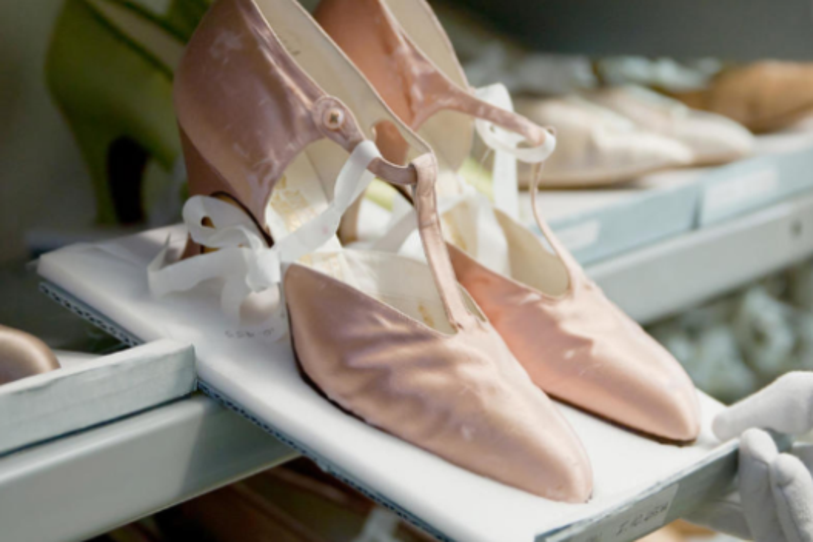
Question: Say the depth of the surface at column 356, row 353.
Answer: 48.8 cm

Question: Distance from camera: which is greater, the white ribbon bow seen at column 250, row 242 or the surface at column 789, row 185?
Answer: the surface at column 789, row 185

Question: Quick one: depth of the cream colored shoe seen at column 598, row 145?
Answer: 74.3 cm

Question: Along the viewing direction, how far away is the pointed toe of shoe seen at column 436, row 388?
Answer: 47.7 cm

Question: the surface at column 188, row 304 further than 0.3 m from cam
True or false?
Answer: true

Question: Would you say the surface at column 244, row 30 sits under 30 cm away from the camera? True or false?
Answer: false

